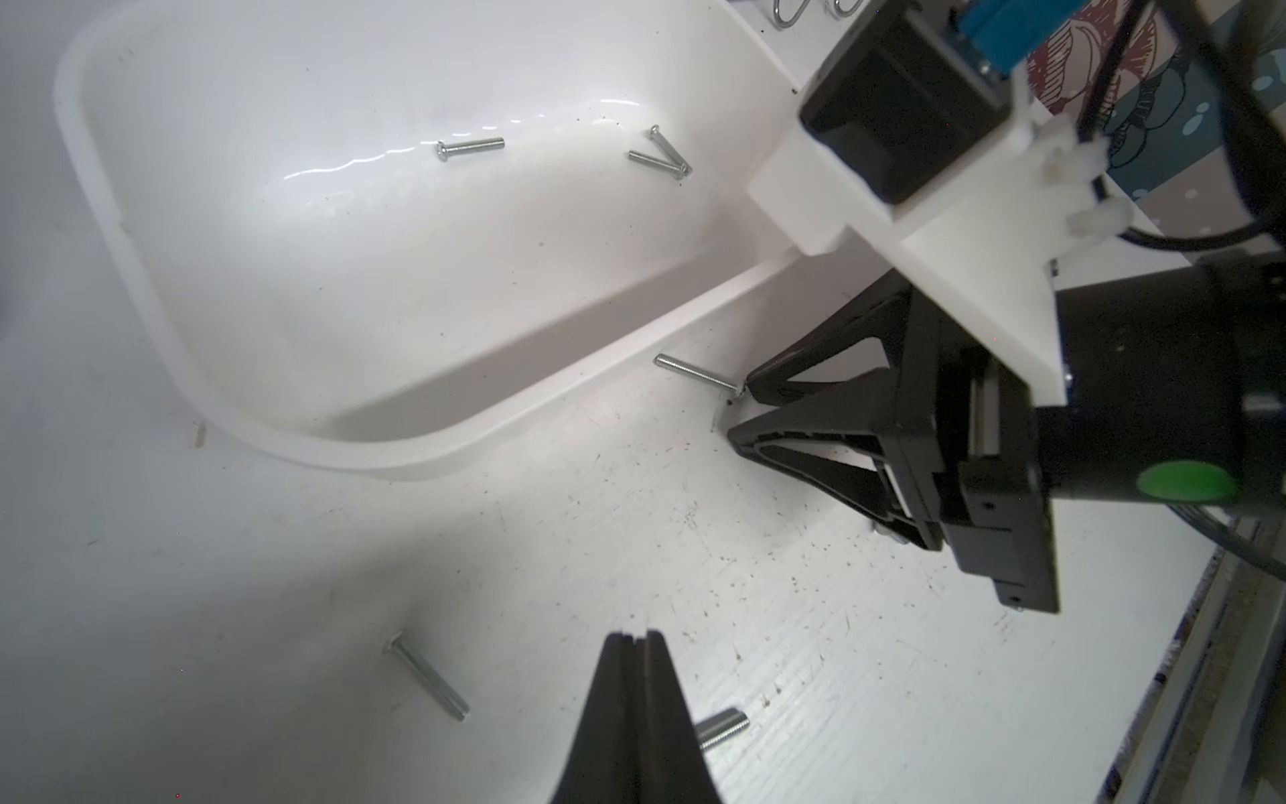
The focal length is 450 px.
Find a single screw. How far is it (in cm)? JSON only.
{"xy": [470, 147], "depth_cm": 21.8}
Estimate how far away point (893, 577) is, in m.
0.205
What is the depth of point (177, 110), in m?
0.141
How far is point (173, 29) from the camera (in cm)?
13.6
